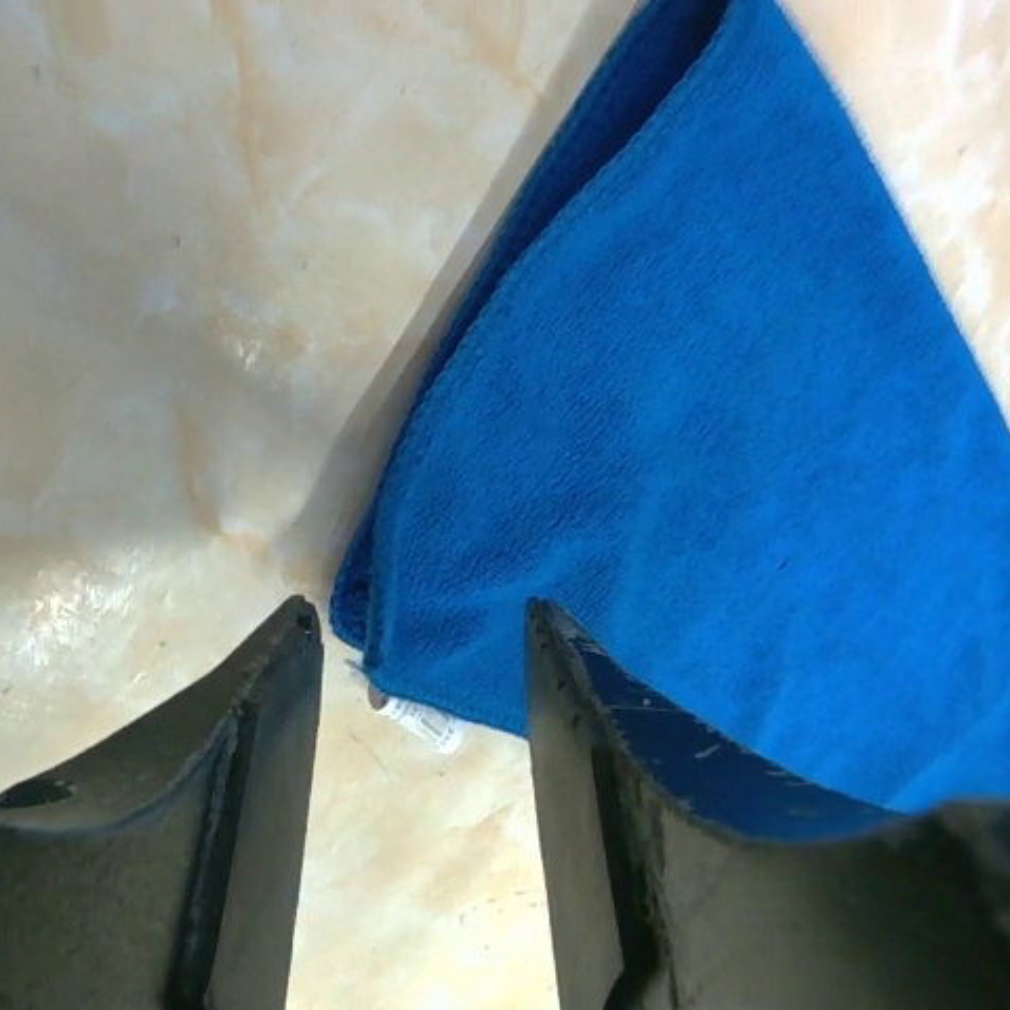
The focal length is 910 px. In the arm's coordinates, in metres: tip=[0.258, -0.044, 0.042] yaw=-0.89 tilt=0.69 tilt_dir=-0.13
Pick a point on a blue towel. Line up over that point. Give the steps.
Blue towel: at (705, 457)
Where the gripper would land: (329, 542)
Offset right in the image: about 0.099 m
Offset up in the image: about 0.000 m
Image right, in the arm's axes = (cos(yaw), sin(yaw)) = (cos(-0.89), sin(-0.89)) = (0.629, -0.777)
Image up, in the arm's axes = (-sin(yaw), cos(yaw)) = (0.777, 0.629)
Move = offset right * image right + offset up * image up = 0.099 * (0.629, -0.777) + 0.000 * (0.777, 0.629) = (0.062, -0.077) m
Goal = tip + move = (0.258, -0.044) + (0.062, -0.077) = (0.320, -0.121) m
Distance to move = sqrt(0.062^2 + (-0.077)^2) = 0.099 m
Lined up already (within 0.02 m)? 0.099 >= 0.02, so no
